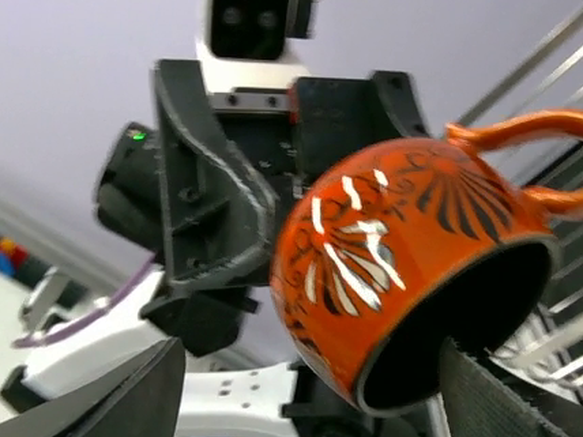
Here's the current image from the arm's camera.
Prompt: Is the glossy brown-orange cup at [409, 249] positioned to the left or right of the gripper in this frame? Return JSON.
Response: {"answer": "right"}

